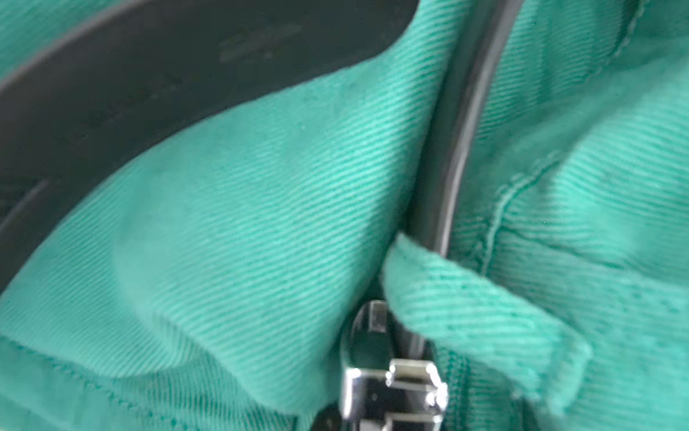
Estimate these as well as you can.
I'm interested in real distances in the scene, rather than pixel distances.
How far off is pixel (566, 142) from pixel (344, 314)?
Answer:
53 mm
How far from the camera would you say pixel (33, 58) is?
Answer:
66 mm
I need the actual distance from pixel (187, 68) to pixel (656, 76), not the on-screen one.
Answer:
89 mm
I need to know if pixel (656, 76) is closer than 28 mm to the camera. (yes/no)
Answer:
No
